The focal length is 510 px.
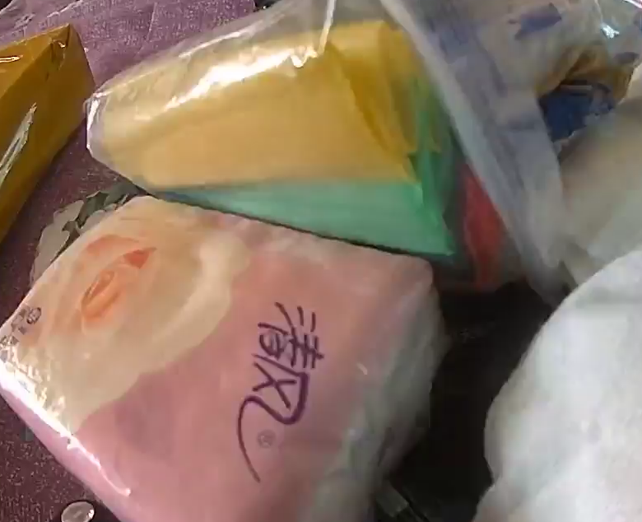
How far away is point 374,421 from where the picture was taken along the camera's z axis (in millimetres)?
68

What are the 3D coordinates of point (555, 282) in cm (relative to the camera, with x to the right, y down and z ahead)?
(3.7, 0.4, 7.5)

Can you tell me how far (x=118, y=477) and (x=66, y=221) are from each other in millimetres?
106

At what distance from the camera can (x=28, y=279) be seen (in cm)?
16.8

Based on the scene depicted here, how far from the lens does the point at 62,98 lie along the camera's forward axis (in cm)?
20.1

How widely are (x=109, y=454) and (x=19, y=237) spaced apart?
157 millimetres

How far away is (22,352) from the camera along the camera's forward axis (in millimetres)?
79

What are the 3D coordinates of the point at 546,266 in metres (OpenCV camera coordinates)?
(0.035, 0.001, 0.074)

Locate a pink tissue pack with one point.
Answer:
(209, 395)

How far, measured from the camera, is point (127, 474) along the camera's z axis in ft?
0.19

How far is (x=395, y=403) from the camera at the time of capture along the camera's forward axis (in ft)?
0.23

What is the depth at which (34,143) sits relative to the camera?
0.18 metres

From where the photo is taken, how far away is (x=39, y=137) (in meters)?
0.19
